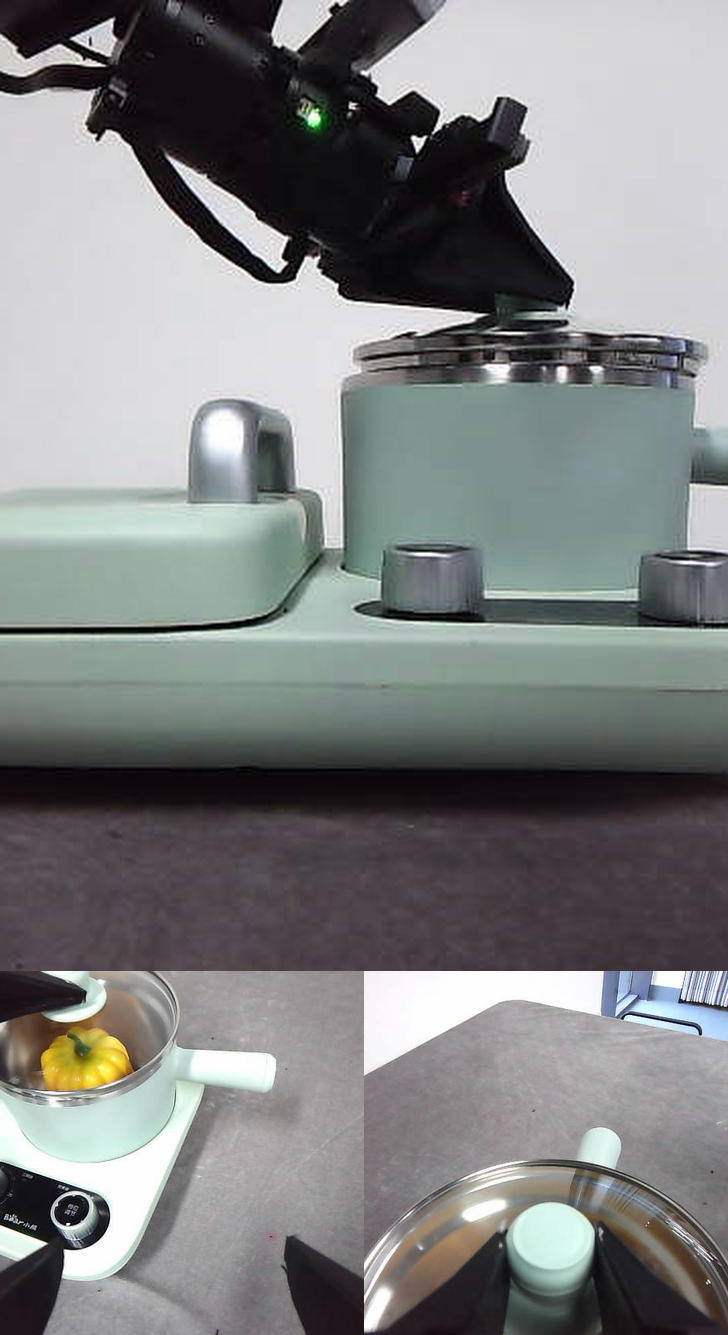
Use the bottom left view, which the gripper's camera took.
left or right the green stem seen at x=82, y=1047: left
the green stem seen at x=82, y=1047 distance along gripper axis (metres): 0.234
